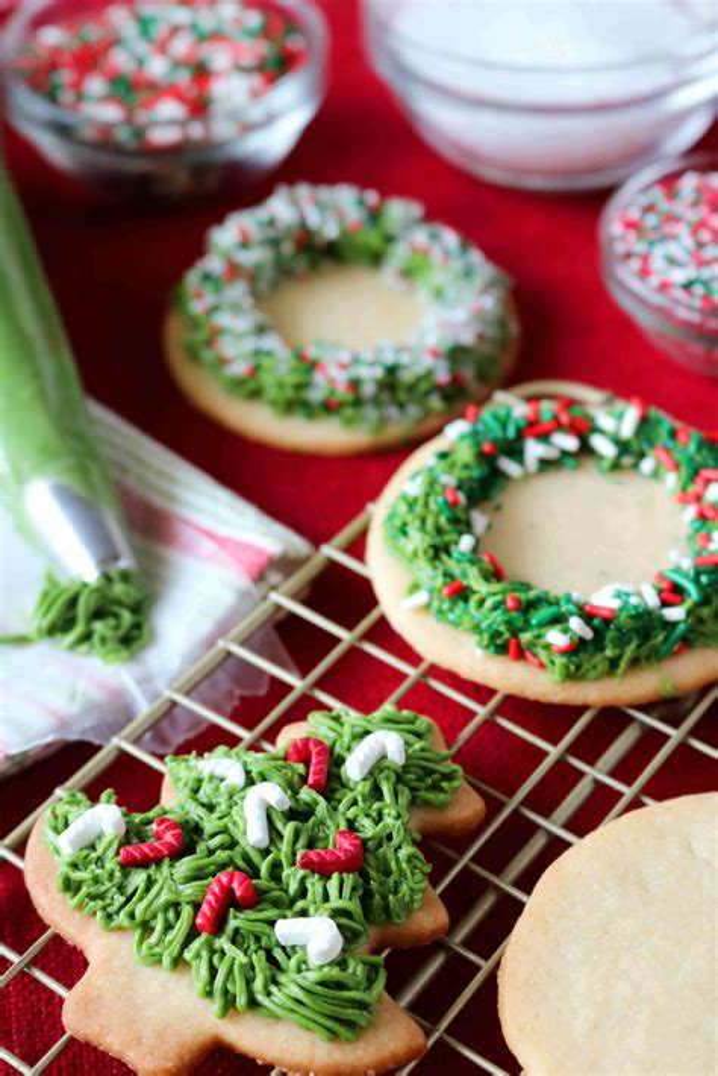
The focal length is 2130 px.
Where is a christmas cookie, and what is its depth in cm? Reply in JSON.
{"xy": [338, 323], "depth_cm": 48.3}
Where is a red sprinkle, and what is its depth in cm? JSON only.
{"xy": [335, 855], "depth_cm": 35.7}
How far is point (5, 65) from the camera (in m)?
0.528
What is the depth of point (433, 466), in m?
0.425
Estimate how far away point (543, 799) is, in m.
0.395
